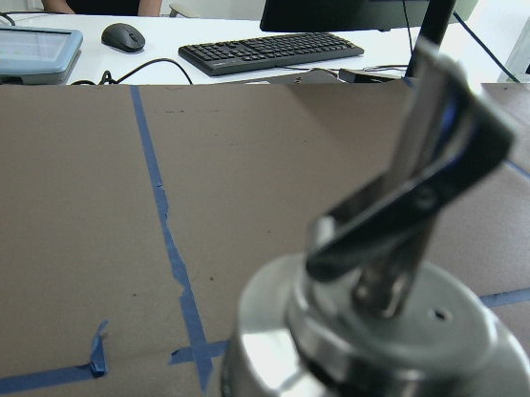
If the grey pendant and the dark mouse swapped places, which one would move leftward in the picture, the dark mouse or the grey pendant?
the dark mouse

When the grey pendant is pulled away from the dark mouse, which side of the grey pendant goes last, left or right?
right

